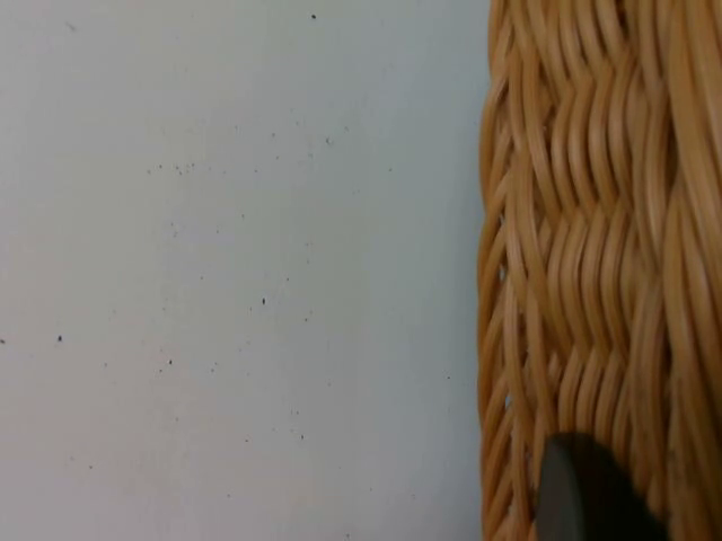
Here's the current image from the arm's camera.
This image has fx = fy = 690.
The surface at column 167, row 114 lies at roughly 21.7 cm from the camera.
The surface at column 419, row 171 is at a depth of 27.6 cm.
The z-distance from the camera to the surface at column 568, row 184 is 13.1 cm.
The Euclidean distance from the surface at column 621, row 132 to the surface at column 531, row 427 measures 6.0 cm.
Looking through the camera, the surface at column 621, row 132 is about 11.9 cm away.
